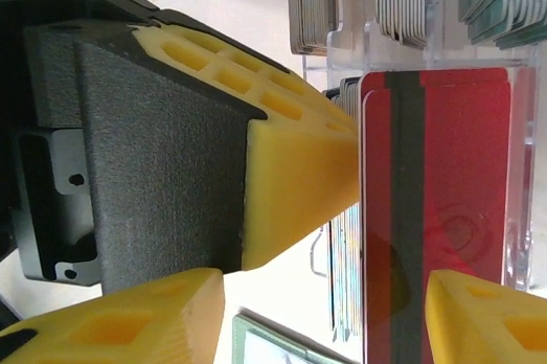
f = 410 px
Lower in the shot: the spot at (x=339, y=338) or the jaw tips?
In the shot, the spot at (x=339, y=338) appears lower than the jaw tips.

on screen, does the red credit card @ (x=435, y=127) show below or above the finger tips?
In the shot, the red credit card @ (x=435, y=127) is above the finger tips.

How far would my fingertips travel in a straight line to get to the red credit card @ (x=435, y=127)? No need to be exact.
The straight-line distance between the gripper tips and the red credit card @ (x=435, y=127) is 4 cm.

